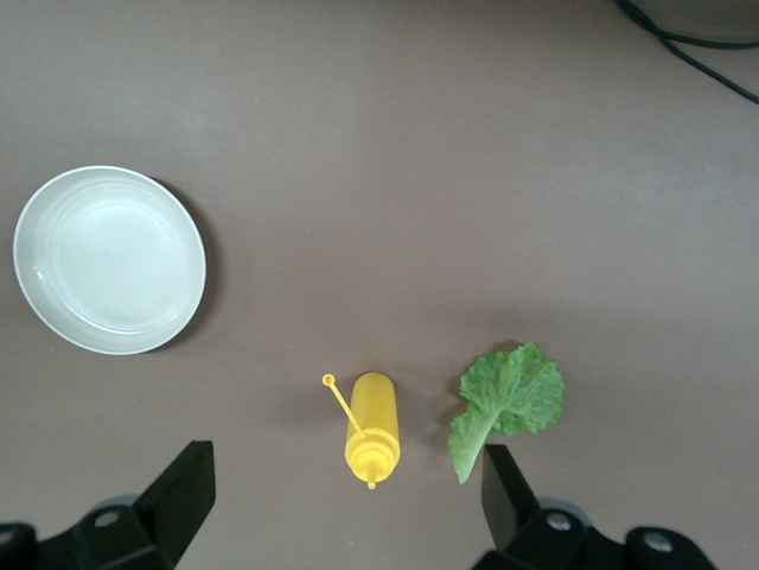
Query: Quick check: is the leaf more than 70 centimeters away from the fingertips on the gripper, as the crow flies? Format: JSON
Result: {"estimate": false}
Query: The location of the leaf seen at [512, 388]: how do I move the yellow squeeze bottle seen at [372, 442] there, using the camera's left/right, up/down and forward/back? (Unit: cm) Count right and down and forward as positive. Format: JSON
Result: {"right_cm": 15.2, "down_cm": -1.8, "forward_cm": 12.1}
